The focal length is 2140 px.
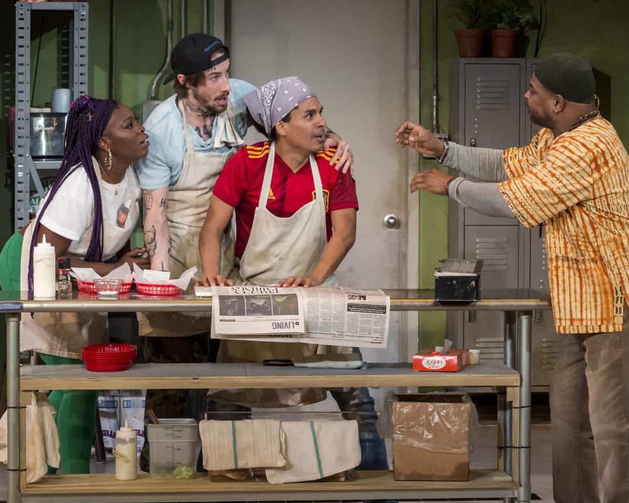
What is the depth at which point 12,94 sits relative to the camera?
36.8ft

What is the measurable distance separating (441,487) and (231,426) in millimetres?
692

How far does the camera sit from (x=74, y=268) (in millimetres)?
7102

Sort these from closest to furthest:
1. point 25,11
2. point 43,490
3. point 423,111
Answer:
point 43,490 → point 25,11 → point 423,111

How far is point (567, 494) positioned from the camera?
710 centimetres

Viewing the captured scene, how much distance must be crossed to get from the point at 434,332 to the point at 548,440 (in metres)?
1.46

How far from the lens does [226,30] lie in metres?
11.6

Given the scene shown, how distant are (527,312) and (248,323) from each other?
37.9 inches

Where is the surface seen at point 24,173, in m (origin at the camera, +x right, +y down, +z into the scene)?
(-1.34, -0.36, 9.89)

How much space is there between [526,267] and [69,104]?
2.67 m

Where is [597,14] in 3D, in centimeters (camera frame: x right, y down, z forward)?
(156, -131, 1183)

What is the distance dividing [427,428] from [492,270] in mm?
4553

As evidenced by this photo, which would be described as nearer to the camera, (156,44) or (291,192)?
(291,192)

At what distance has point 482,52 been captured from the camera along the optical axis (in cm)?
1134

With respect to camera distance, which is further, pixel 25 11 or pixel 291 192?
pixel 25 11

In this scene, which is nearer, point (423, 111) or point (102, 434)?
point (102, 434)

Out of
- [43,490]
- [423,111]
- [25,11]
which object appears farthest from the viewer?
[423,111]

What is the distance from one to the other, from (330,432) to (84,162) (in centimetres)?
130

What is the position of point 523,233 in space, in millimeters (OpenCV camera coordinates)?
(1100, -93, 11268)

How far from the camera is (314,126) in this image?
24.5ft

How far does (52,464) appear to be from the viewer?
22.0ft

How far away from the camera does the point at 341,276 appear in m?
11.9

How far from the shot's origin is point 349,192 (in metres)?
7.57
